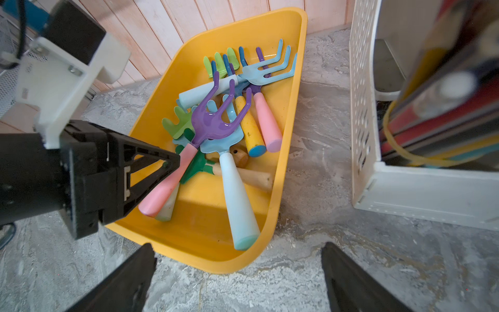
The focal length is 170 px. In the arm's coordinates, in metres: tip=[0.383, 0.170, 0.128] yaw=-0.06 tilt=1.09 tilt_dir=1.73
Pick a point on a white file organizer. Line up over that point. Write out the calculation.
White file organizer: at (442, 195)
Going straight down, the gripper lands at: (281, 266)
Offset right in the picture ≈ 0.124 m
Offset up in the picture ≈ 0.035 m
Picture right, in the arm's axes = (cos(yaw), sin(yaw)) = (cos(-0.06), sin(-0.06)) = (0.998, -0.060)
Picture up, in the arm's axes = (-sin(yaw), cos(yaw)) = (0.060, 0.998)
Move = offset right * picture right + offset up * picture up = 0.124 * (0.998, -0.060) + 0.035 * (0.060, 0.998) = (0.126, 0.027) m
Target = tip + move = (0.383, 0.170) + (0.126, 0.027) = (0.509, 0.197) m
Distance to move = sqrt(0.126^2 + 0.027^2) = 0.129 m
Lined up to begin with (within 0.02 m)? 0.129 >= 0.02, so no
